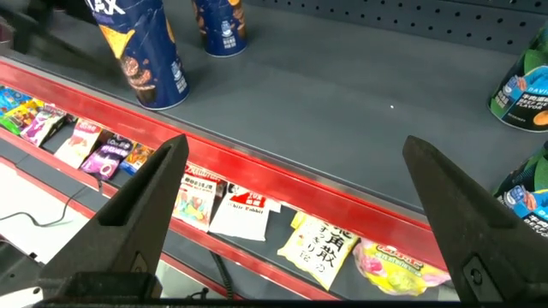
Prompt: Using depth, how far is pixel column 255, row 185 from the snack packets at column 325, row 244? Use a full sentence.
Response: The vector from pixel column 255, row 185 to the snack packets at column 325, row 244 has a length of 39.0 centimeters.

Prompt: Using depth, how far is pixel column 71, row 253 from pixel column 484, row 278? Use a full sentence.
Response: The vector from pixel column 71, row 253 to pixel column 484, row 278 has a length of 10.4 centimeters.

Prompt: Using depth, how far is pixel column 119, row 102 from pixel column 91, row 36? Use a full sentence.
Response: The vector from pixel column 119, row 102 to pixel column 91, row 36 has a length of 20.7 centimeters.

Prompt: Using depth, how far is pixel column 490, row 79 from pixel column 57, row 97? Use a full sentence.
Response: The vector from pixel column 490, row 79 to pixel column 57, row 97 has a length of 58.4 centimeters.

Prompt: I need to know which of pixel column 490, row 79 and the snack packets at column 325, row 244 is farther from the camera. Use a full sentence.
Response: Between pixel column 490, row 79 and the snack packets at column 325, row 244, the more distant from the lens is the snack packets at column 325, row 244.

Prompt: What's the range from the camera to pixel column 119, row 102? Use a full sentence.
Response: Relative to the camera, pixel column 119, row 102 sits at a depth of 35.9 centimeters.

